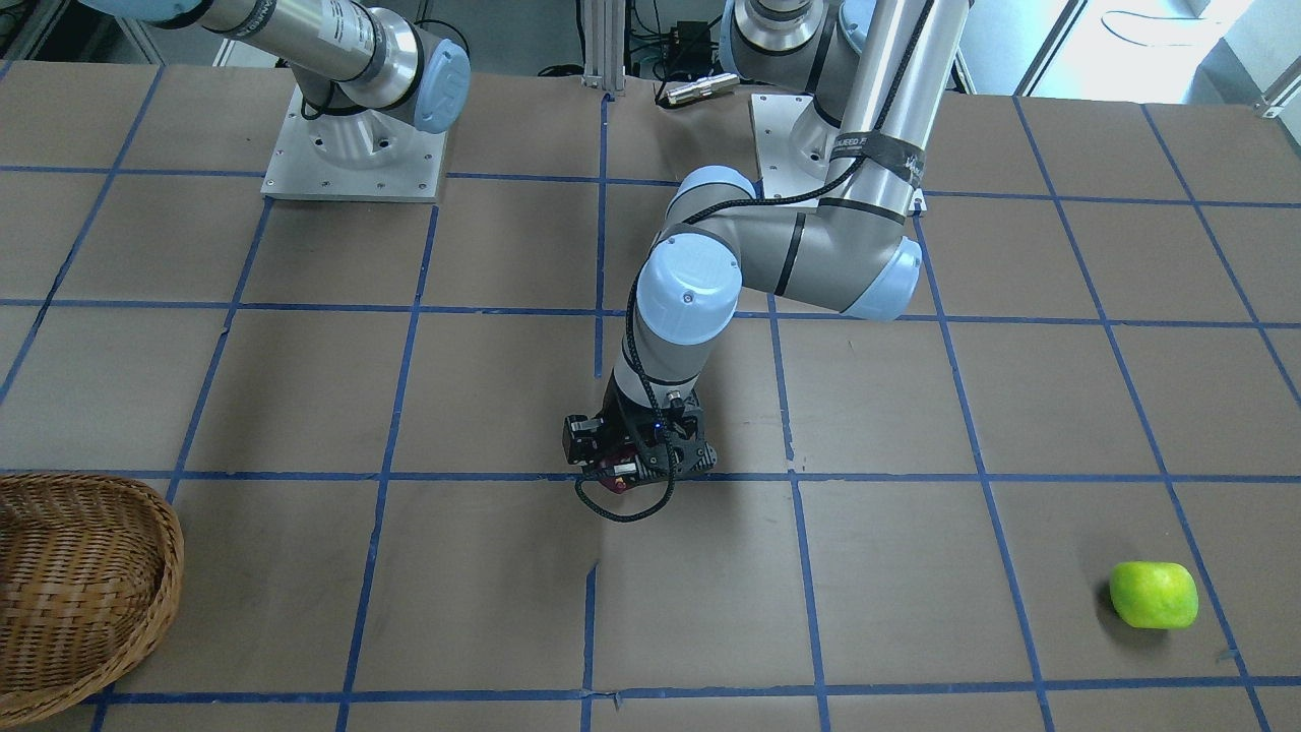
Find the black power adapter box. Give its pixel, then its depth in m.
(689, 47), 2.242 m
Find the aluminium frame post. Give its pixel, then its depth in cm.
(604, 57), 114.5 cm
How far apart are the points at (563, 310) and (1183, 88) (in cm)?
276.4
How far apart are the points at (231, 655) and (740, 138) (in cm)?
98.0
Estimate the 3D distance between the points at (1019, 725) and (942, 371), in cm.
42.5
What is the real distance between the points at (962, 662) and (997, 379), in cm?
37.5
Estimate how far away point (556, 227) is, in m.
1.038
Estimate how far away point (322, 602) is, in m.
0.768
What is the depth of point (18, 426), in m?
0.847
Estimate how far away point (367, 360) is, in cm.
91.5
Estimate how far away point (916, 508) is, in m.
0.855
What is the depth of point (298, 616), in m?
0.759
